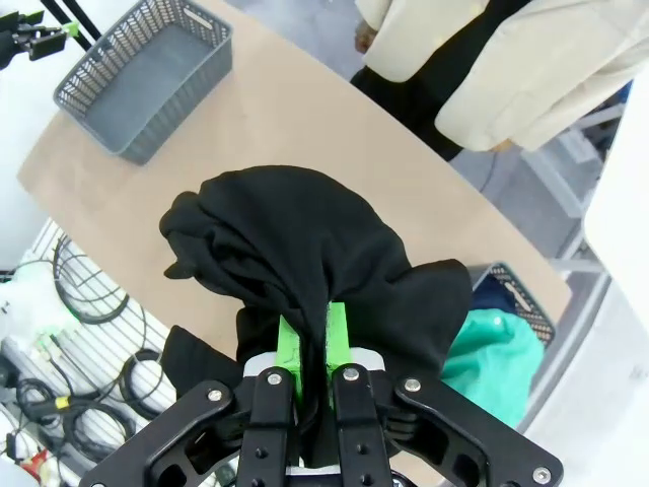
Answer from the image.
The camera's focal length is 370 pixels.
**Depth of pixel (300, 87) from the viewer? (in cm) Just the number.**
68.0

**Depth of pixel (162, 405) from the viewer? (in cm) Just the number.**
77.1

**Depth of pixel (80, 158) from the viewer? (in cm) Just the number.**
62.8

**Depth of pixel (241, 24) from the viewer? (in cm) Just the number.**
66.9

